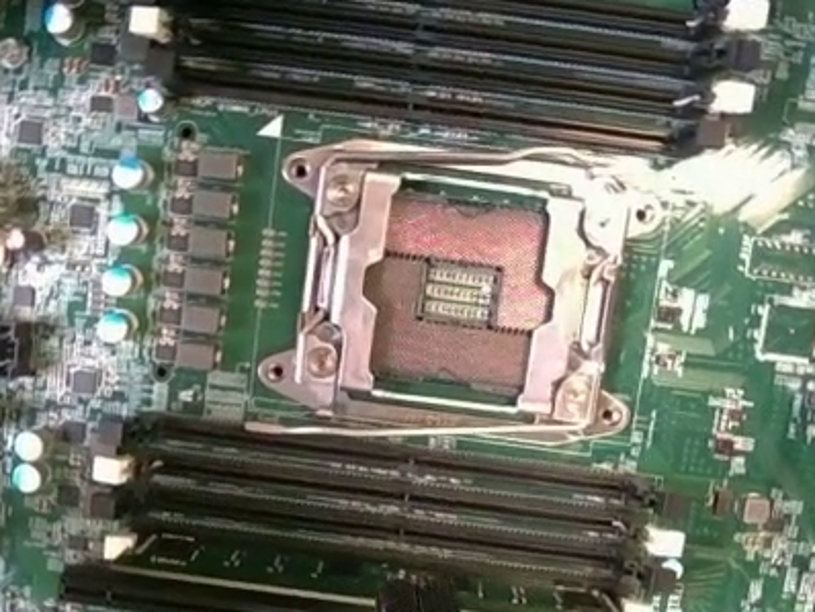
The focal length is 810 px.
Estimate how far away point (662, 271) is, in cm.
21.9
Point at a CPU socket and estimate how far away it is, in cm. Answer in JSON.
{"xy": [461, 281], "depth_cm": 22.0}
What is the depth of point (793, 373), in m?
0.221
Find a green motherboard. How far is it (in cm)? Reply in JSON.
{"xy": [783, 281], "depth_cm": 21.8}
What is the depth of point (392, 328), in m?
0.221
